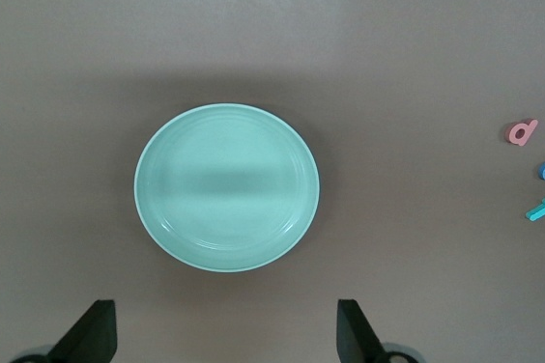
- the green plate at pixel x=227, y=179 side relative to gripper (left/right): left
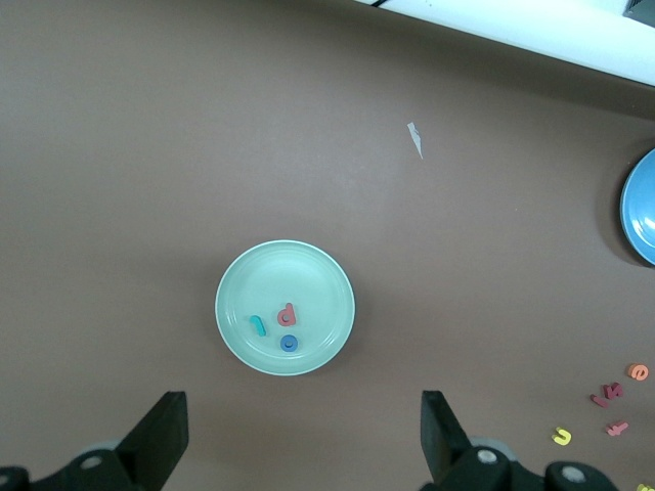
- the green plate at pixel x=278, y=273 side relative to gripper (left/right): left
